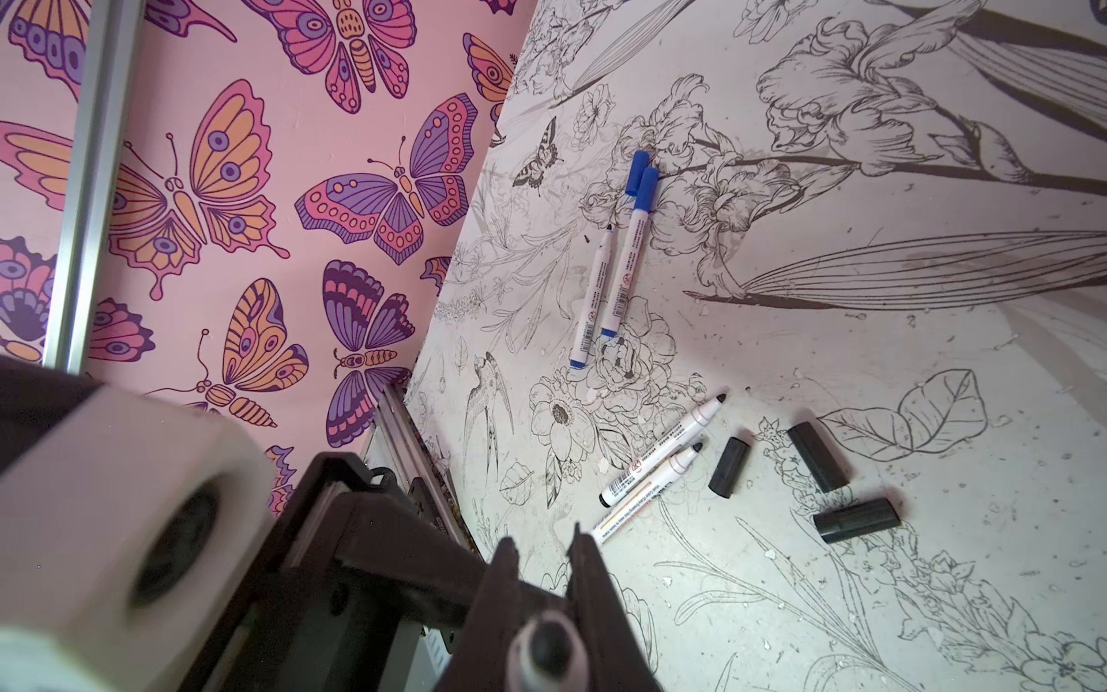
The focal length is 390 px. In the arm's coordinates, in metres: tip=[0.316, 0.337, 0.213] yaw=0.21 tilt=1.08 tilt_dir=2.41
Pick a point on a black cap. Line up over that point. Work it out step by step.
Black cap: pixel (724, 477)
Where the gripper would land: (797, 509)
Offset right in the picture ≈ -0.033 m
Offset up in the picture ≈ 0.016 m
Picture right, in the arm's axes = (cos(yaw), sin(yaw)) = (cos(0.21), sin(0.21)) = (0.978, 0.208)
Picture up, in the arm's axes = (-sin(yaw), cos(yaw)) = (-0.208, 0.978)
Move = offset right * picture right + offset up * picture up = -0.033 * (0.978, 0.208) + 0.016 * (-0.208, 0.978) = (-0.036, 0.009) m
New position = tip + move = (0.316, 0.337) + (-0.036, 0.009) = (0.280, 0.346) m
Length of the move = sqrt((-0.036)^2 + 0.009^2) = 0.037 m
Lined up already (within 0.02 m)? 0.037 >= 0.02, so no
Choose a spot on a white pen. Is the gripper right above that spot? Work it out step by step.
White pen: pixel (590, 311)
Where the gripper would land: (797, 509)
Offset right in the picture ≈ -0.132 m
Offset up in the picture ≈ 0.151 m
Picture right, in the arm's axes = (cos(yaw), sin(yaw)) = (cos(0.21), sin(0.21)) = (0.978, 0.208)
Picture up, in the arm's axes = (-sin(yaw), cos(yaw)) = (-0.208, 0.978)
Move = offset right * picture right + offset up * picture up = -0.132 * (0.978, 0.208) + 0.151 * (-0.208, 0.978) = (-0.161, 0.120) m
New position = tip + move = (0.316, 0.337) + (-0.161, 0.120) = (0.155, 0.457) m
Length of the move = sqrt((-0.161)^2 + 0.120^2) = 0.201 m
Lined up (within 0.02 m)? 0.201 >= 0.02, so no
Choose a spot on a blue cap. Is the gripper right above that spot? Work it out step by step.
Blue cap: pixel (640, 162)
Where the gripper would land: (797, 509)
Offset right in the picture ≈ -0.064 m
Offset up in the picture ≈ 0.259 m
Picture right, in the arm's axes = (cos(yaw), sin(yaw)) = (cos(0.21), sin(0.21)) = (0.978, 0.208)
Picture up, in the arm's axes = (-sin(yaw), cos(yaw)) = (-0.208, 0.978)
Move = offset right * picture right + offset up * picture up = -0.064 * (0.978, 0.208) + 0.259 * (-0.208, 0.978) = (-0.116, 0.240) m
New position = tip + move = (0.316, 0.337) + (-0.116, 0.240) = (0.200, 0.577) m
Length of the move = sqrt((-0.116)^2 + 0.240^2) = 0.267 m
Lined up (within 0.02 m)? 0.267 >= 0.02, so no
